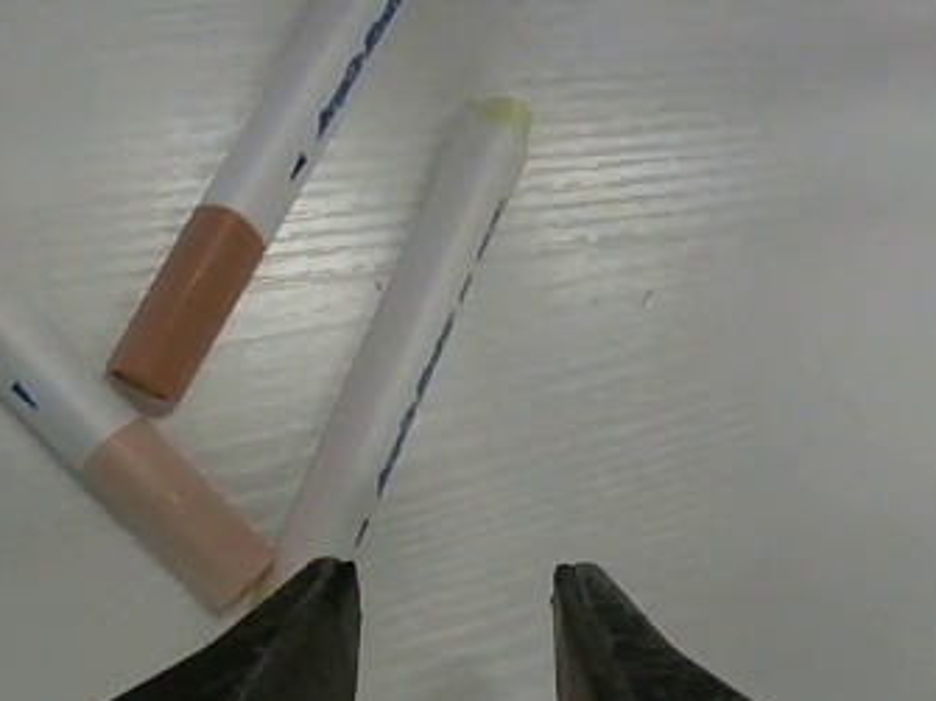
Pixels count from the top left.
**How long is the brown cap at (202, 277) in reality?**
3cm.

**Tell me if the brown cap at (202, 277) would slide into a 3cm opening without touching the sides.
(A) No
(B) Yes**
(B) Yes

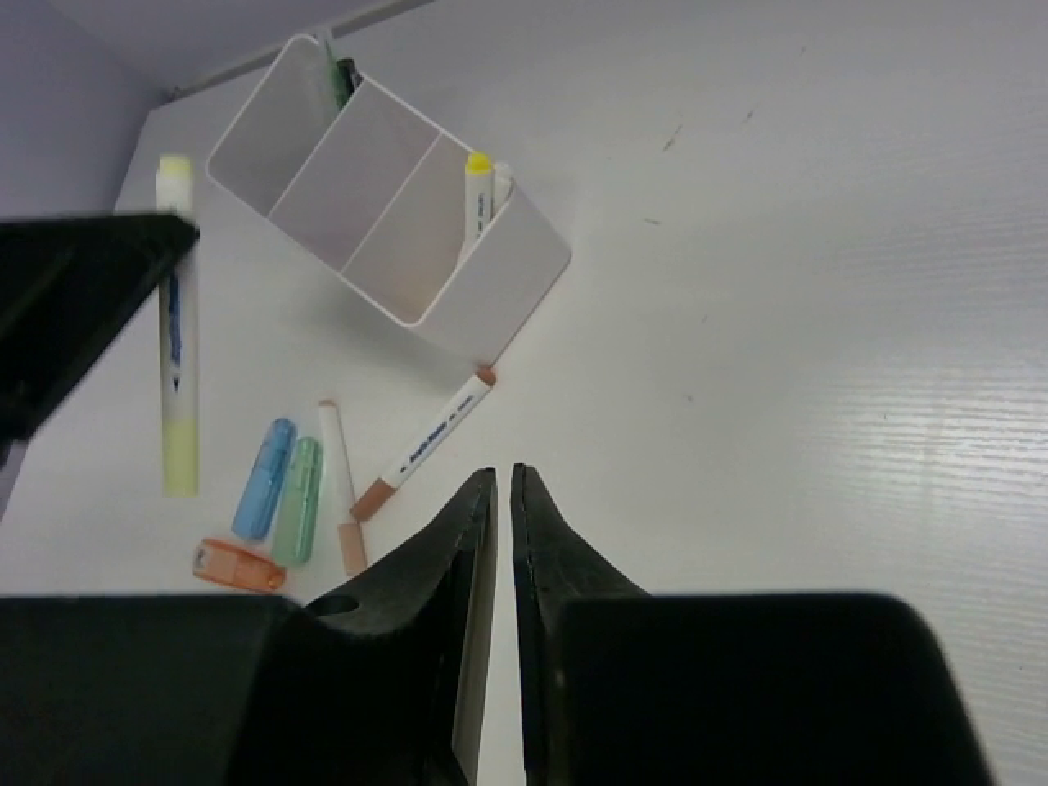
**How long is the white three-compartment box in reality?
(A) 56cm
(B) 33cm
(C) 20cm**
(C) 20cm

